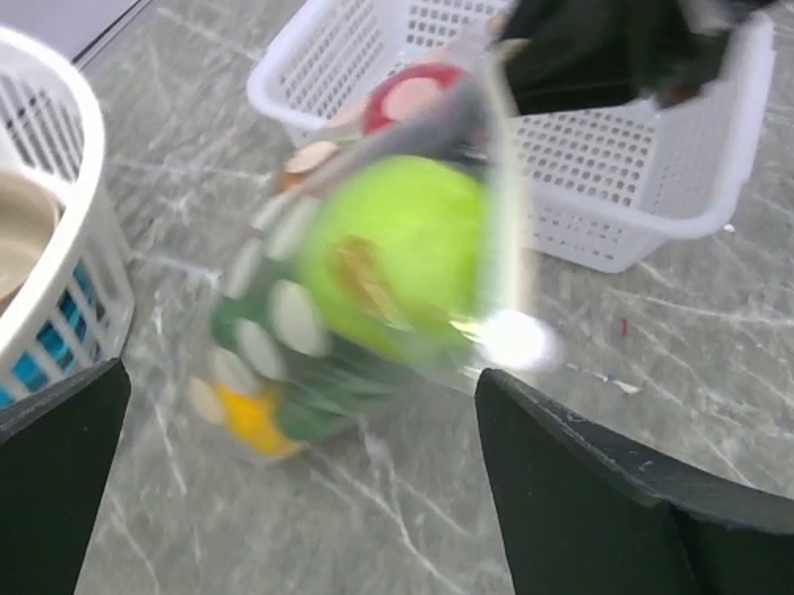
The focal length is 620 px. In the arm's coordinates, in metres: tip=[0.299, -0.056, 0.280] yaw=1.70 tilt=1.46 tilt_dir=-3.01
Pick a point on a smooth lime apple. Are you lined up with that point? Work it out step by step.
Smooth lime apple: at (411, 210)
Where the gripper would land if lowered straight down: (359, 579)
Gap right in the image ≈ 0.032 m
Gap up in the image ≈ 0.070 m
Image right, in the arm's axes = (cos(yaw), sin(yaw)) = (cos(1.70), sin(1.70)) = (-0.129, 0.992)
Image up, in the arm's axes = (-sin(yaw), cos(yaw)) = (-0.992, -0.129)
Move = gap right × image right + gap up × image up = 0.032 × (-0.129, 0.992) + 0.070 × (-0.992, -0.129) = (-0.074, 0.023) m
Goal = tip + move = (0.299, -0.056) + (-0.074, 0.023) = (0.225, -0.033) m
Length of the move = √((-0.074)² + 0.023²) = 0.077 m
Lined up (within 0.02 m)? 0.077 ≥ 0.02, so no
